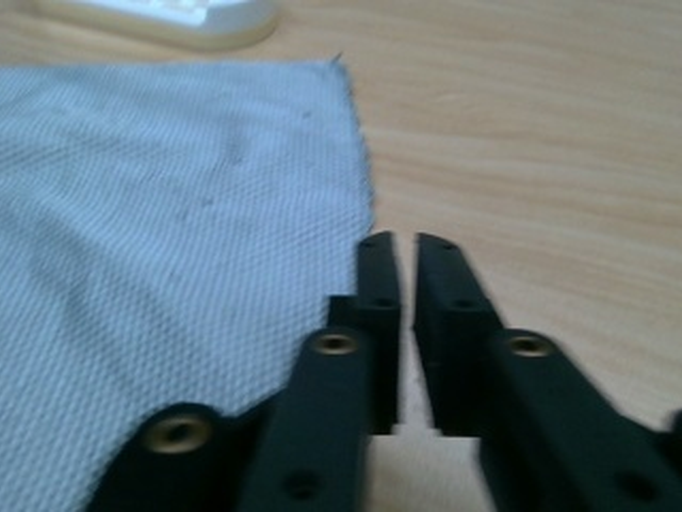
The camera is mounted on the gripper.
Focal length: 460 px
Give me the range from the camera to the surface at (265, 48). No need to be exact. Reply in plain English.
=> The surface at (265, 48) is at a depth of 27 centimeters.
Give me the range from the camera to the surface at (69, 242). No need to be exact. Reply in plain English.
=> The surface at (69, 242) is at a depth of 18 centimeters.
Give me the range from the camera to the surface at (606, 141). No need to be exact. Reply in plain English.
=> The surface at (606, 141) is at a depth of 22 centimeters.
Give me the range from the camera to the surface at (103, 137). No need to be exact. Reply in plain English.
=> The surface at (103, 137) is at a depth of 22 centimeters.
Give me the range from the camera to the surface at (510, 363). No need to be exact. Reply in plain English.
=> The surface at (510, 363) is at a depth of 7 centimeters.
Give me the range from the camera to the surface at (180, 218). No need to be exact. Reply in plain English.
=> The surface at (180, 218) is at a depth of 18 centimeters.
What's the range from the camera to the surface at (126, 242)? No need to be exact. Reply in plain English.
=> The surface at (126, 242) lies at roughly 18 centimeters from the camera.
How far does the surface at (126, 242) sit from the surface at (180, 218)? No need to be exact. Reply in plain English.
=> A straight line from the surface at (180, 218) to the surface at (126, 242) would be 2 centimeters long.
